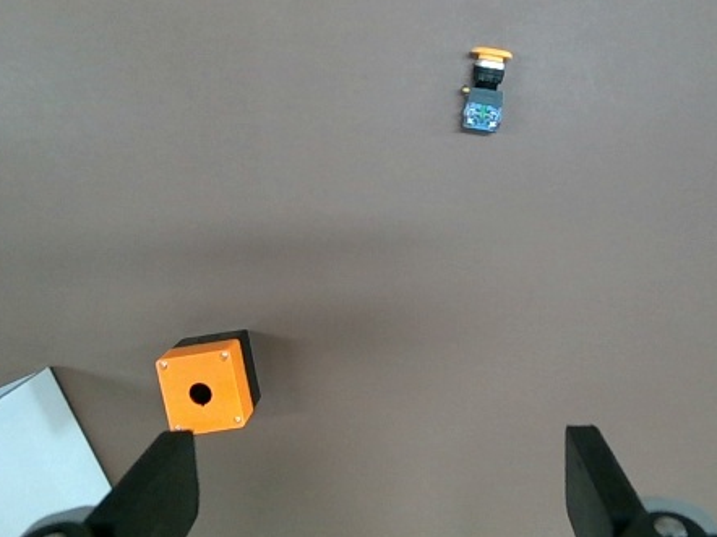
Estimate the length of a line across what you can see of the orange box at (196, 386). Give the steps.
Actual span ≈ 8.6 cm
Endpoints: (162, 393), (254, 375)
Apparent span = √((254 − 162)² + (393 − 375)²) = 94 px
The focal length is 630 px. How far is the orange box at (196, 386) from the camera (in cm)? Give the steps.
Distance from the camera = focal length × actual span ÷ apparent span = 630 × 8.6 ÷ 94 = 57.6 cm
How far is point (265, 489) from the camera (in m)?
0.668
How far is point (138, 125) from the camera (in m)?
0.619
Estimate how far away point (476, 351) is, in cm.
64.9
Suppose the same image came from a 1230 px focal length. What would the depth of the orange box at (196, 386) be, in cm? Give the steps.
Distance from the camera = focal length × actual span ÷ apparent span = 1230 × 8.6 ÷ 94 = 112.5 cm
